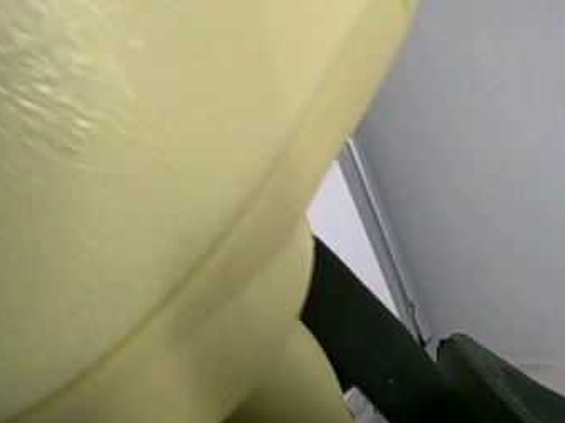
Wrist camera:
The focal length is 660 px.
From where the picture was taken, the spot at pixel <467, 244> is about 50.5 centimetres away.
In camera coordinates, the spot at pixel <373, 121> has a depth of 49.6 centimetres.
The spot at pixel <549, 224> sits 46.1 centimetres from the camera.
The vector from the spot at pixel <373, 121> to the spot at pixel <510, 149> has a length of 10.2 centimetres.
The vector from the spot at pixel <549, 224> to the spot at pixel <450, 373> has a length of 36.9 centimetres.
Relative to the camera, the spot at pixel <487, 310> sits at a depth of 52.5 centimetres.
